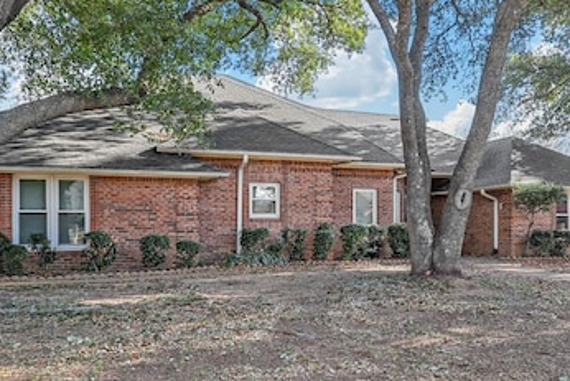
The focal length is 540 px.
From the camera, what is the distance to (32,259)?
12097 mm

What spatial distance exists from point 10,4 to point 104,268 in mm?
6355

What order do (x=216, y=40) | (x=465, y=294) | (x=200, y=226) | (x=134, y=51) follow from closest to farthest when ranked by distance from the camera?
(x=465, y=294) → (x=134, y=51) → (x=216, y=40) → (x=200, y=226)

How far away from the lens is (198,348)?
16.7 feet

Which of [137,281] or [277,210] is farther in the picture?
[277,210]

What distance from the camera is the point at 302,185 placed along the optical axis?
14.8 meters

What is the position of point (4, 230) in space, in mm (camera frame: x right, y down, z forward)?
(-6260, 896, 12008)

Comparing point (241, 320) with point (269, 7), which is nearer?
point (241, 320)

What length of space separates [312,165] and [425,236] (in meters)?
6.29

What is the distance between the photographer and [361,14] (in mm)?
13614

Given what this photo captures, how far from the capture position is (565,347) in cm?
516

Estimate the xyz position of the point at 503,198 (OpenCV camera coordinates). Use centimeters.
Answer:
(682, 28, 1677)

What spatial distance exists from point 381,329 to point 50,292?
19.0ft

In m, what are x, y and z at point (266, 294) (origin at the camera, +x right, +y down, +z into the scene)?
(-0.29, 1.63, 8.33)

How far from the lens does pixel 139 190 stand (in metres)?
13.1

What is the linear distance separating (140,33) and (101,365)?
236 inches

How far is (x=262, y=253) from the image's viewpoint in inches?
541

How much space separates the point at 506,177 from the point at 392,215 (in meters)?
3.78

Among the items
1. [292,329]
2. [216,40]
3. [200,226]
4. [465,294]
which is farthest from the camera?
[200,226]

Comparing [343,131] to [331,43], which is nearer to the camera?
[331,43]

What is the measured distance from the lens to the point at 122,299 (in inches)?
318

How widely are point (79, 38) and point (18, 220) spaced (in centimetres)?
489

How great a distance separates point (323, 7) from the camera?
13.2 metres
